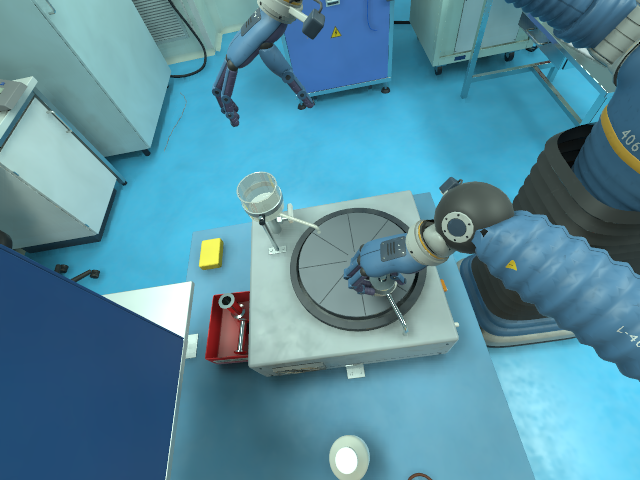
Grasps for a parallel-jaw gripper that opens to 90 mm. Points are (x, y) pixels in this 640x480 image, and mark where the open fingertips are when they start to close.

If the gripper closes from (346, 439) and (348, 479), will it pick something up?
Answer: Yes

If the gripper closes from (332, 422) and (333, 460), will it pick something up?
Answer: No

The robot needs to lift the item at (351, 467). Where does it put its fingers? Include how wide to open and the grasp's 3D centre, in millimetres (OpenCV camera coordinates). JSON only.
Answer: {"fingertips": [[338, 442], [358, 477]], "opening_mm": 57, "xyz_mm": [46, 362, 526]}

